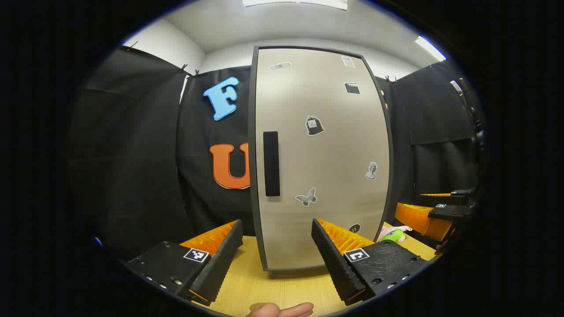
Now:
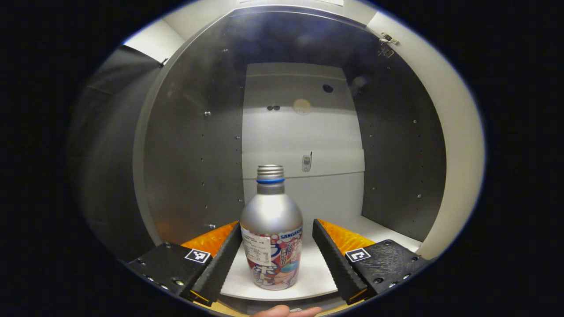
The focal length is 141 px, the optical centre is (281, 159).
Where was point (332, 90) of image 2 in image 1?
hidden
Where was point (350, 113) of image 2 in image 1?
hidden
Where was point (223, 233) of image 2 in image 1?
on the gripper
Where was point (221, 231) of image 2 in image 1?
on the gripper
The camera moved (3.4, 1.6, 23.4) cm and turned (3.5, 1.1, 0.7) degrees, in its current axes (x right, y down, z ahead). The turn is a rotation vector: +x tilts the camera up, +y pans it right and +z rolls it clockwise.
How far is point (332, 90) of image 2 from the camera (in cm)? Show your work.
In image 1: hidden, so can't triangulate
Depth ≈ 37.9 cm
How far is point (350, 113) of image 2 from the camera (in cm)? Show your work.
In image 1: hidden, so can't triangulate
Depth ≈ 37.2 cm
